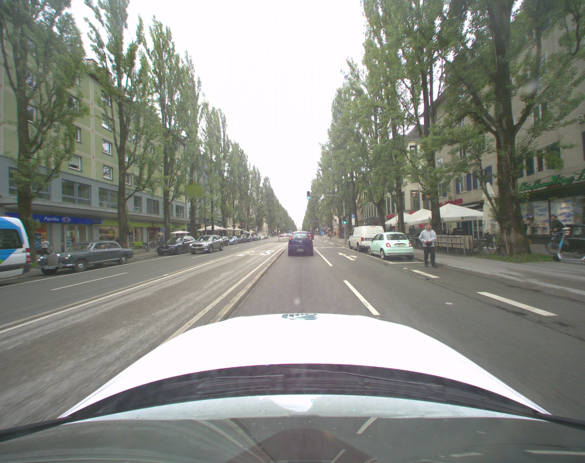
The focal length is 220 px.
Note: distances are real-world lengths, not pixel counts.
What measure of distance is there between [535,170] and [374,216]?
33995 millimetres

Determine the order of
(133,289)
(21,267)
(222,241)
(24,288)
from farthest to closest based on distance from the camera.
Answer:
(222,241)
(21,267)
(24,288)
(133,289)

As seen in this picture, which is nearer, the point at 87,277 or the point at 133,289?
the point at 133,289

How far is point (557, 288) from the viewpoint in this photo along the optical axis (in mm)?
5393

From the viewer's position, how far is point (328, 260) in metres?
11.7

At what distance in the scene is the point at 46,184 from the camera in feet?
45.9

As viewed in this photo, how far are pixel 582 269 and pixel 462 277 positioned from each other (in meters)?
4.04

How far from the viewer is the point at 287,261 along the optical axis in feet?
38.1

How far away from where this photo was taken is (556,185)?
1375 centimetres

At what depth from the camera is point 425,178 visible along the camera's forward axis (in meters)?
12.7

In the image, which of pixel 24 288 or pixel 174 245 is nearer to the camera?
pixel 24 288

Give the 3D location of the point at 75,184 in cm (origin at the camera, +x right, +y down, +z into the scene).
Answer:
(-2198, -448, 2173)

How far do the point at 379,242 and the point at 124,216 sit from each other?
22217 millimetres

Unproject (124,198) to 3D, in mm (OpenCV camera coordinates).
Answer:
(-16079, -2927, 20445)

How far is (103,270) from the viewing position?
11353mm

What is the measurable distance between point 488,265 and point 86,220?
106 feet

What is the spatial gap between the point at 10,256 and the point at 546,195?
90.5ft

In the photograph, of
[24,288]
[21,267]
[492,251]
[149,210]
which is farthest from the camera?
[149,210]

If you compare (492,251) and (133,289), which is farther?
(492,251)

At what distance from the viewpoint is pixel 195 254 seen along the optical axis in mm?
18941

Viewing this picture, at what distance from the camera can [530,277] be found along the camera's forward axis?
6.48 metres

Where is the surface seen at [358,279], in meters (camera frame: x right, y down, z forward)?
(1.99, 1.56, 7.00)

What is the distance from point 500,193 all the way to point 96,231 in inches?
1340
